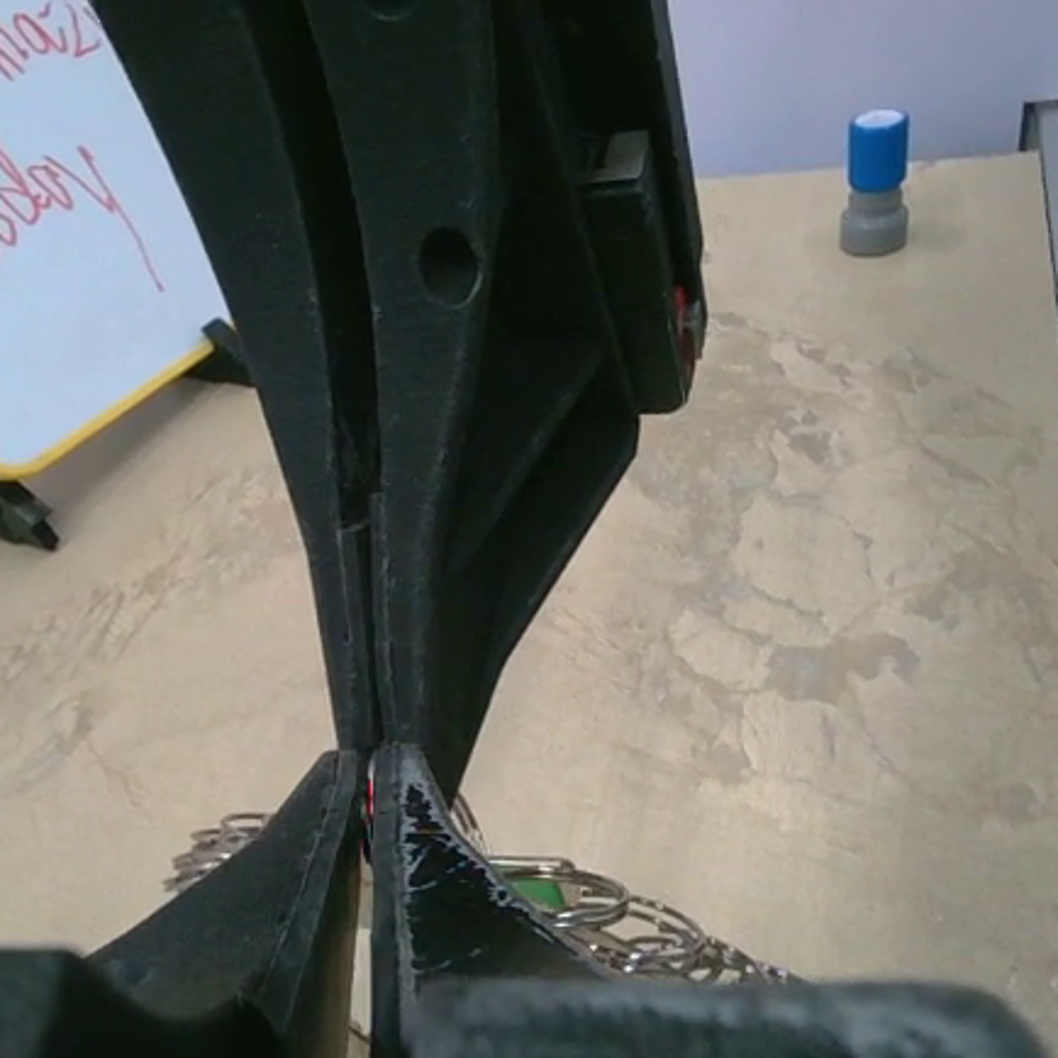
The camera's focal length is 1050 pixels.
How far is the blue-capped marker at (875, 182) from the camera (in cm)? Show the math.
Actual span ≈ 6.8 cm
Edge pixels: (875, 110), (875, 254)
Span in the image = 254 − 110 = 144 px
Distance = focal length × actual span ÷ span in the image = 1050 × 6.8 ÷ 144 = 49.6 cm
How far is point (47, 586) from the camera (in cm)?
48.9
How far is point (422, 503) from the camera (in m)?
0.142
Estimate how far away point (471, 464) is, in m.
0.155
